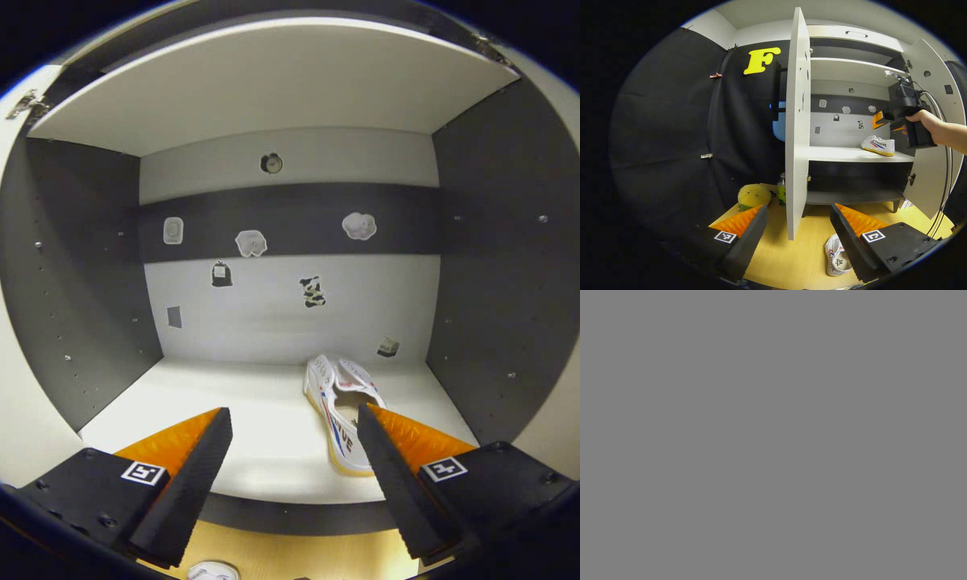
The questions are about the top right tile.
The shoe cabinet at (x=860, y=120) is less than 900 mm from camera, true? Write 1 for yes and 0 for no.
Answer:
1
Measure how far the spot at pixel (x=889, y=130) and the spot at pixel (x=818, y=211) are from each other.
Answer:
Somewhere around 658 mm.
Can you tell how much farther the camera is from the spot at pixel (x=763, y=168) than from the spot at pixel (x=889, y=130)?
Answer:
Around 391 mm deeper.
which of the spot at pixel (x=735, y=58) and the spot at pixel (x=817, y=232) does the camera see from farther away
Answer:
The spot at pixel (x=735, y=58) sits farther back.
